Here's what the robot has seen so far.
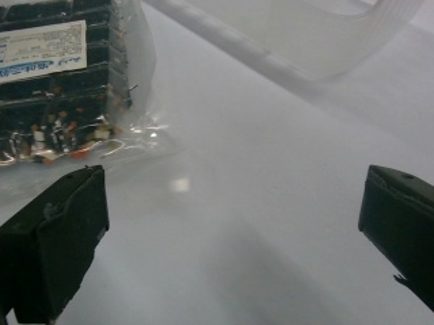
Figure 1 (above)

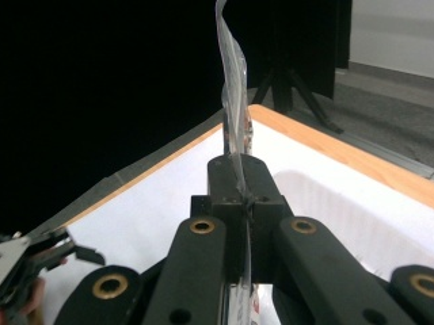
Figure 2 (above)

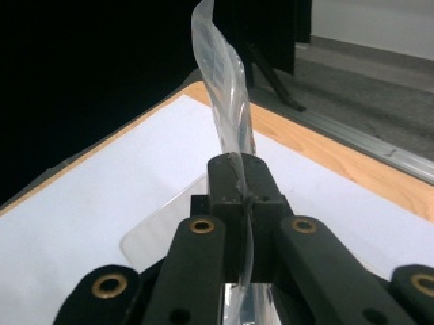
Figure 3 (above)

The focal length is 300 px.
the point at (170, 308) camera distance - 5 cm.
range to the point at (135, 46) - 118 cm.
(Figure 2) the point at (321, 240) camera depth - 6 cm.
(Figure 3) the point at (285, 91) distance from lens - 147 cm.
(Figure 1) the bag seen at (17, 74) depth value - 19 cm.
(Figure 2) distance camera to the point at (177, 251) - 6 cm.
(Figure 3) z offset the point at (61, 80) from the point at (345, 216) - 72 cm.
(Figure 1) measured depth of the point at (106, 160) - 18 cm.
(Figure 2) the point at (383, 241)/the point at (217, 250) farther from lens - The point at (383, 241).
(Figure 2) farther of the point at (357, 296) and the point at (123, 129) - The point at (123, 129).
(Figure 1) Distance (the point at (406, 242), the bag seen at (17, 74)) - 23 cm.
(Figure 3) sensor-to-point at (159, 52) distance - 127 cm.
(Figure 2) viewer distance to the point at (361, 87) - 173 cm.
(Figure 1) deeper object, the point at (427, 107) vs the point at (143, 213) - The point at (427, 107).
